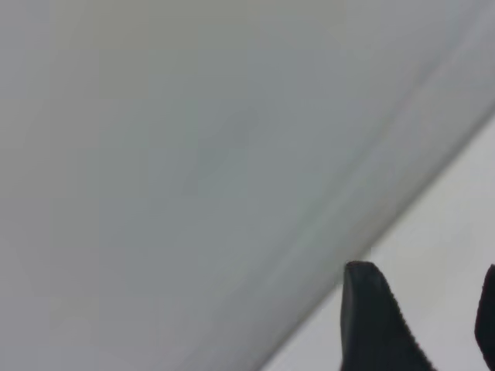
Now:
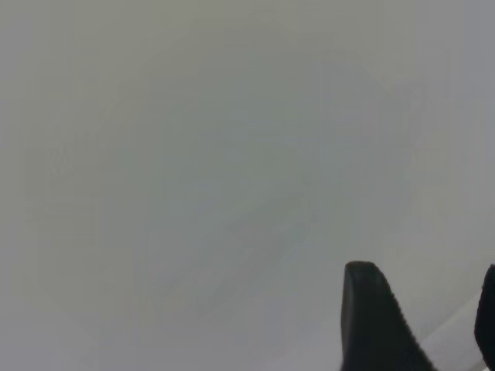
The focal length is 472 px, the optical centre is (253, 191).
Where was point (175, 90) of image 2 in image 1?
out of view
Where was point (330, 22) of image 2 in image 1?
out of view
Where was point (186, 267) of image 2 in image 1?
out of view
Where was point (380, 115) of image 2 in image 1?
out of view
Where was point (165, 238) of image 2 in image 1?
out of view
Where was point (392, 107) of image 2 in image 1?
out of view
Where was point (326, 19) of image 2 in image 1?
out of view
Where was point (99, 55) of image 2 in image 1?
out of view
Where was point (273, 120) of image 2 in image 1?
out of view
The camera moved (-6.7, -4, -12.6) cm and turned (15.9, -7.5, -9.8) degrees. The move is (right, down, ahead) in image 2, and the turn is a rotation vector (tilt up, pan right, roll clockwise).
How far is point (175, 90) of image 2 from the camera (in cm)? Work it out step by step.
Same point in image 1: out of view, so can't triangulate
Estimated depth: about 29.0 cm
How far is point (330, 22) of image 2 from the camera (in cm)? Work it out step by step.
Same point in image 1: out of view, so can't triangulate
Estimated depth: about 31.4 cm
